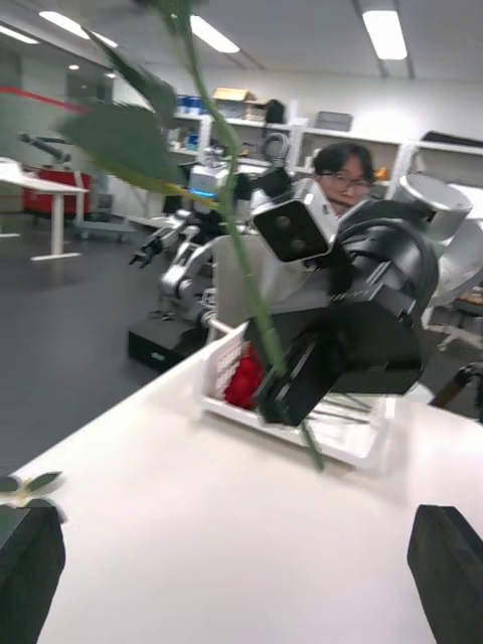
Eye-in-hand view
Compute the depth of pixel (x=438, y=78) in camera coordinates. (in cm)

The camera is 465.0 centimeters from pixel (x=438, y=78).

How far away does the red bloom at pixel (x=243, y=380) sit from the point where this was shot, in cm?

78.0 centimeters from the camera.

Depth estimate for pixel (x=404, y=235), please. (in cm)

Somewhere near 29.3 centimeters.

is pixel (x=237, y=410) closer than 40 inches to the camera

yep

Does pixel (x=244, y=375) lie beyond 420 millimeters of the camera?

yep

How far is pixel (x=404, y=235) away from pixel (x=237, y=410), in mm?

They're about 522 millimeters apart.

